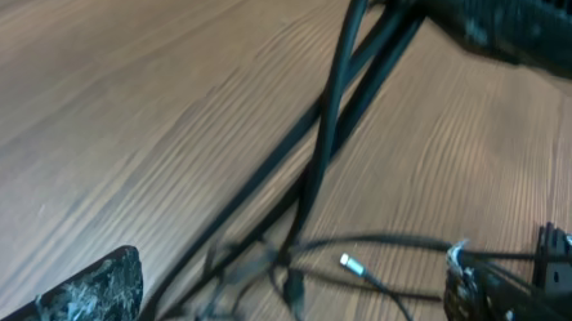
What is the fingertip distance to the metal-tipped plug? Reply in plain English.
Distance from the fingertips to the metal-tipped plug: 40.0 centimetres.

